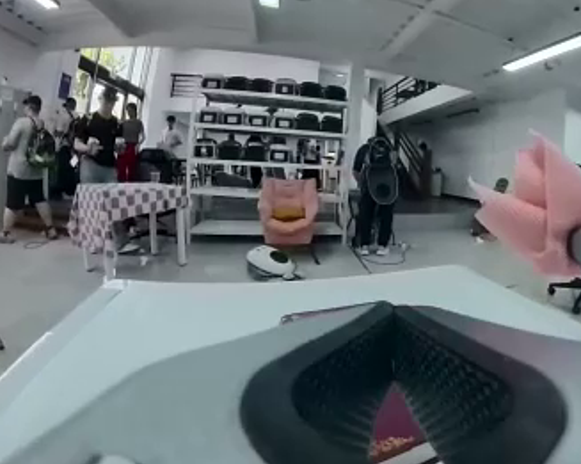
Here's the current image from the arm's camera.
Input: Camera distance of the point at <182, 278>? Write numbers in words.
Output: nine feet
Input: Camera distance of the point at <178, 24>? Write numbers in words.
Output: eleven feet
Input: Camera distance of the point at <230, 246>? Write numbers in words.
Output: twelve feet
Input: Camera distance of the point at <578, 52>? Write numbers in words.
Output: five feet
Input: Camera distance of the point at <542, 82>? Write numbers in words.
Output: nine feet
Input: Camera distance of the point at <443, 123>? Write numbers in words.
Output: eighteen feet
